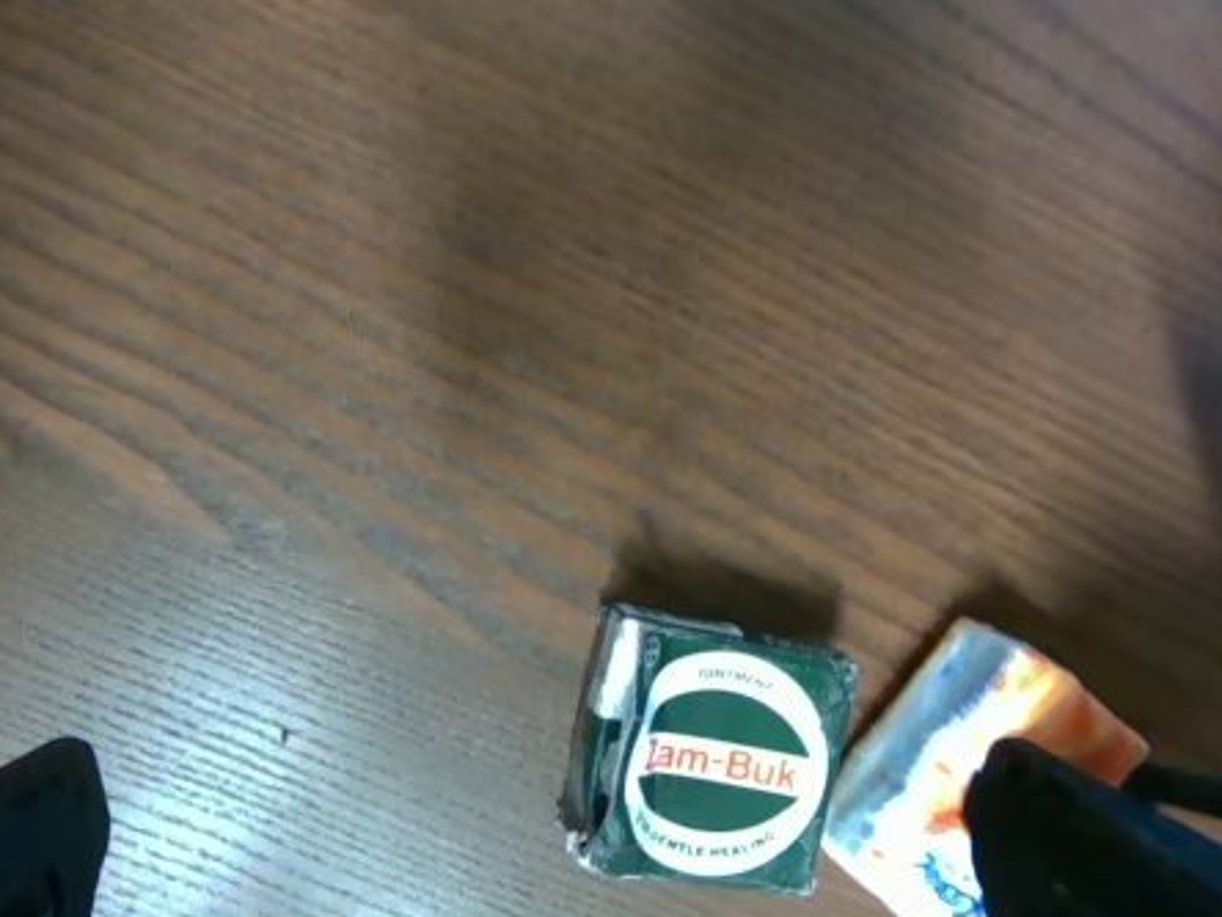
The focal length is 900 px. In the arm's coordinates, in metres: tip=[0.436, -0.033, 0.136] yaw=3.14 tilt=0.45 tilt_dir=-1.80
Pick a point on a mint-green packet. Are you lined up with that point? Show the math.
Mint-green packet: pixel (716, 709)
Spot straight below the gripper: (467, 592)
Gap right in the picture ≈ 0.060 m
Gap up in the picture ≈ -0.025 m
Picture right, in the arm's axes = (cos(yaw), sin(yaw)) = (cos(3.14), sin(3.14)) = (-1.000, 0.002)
Picture up, in the arm's axes = (-sin(yaw), cos(yaw)) = (-0.002, -1.000)
Move = gap right * picture right + gap up * picture up = 0.060 * (-1.000, 0.002) + (-0.025) * (-0.002, -1.000) = (-0.060, 0.025) m
Target = tip + move = (0.436, -0.033) + (-0.060, 0.025) = (0.376, -0.008) m
Length of the move = sqrt((-0.060)^2 + 0.025^2) = 0.065 m
Lined up (within 0.02 m)? 0.065 >= 0.02, so no
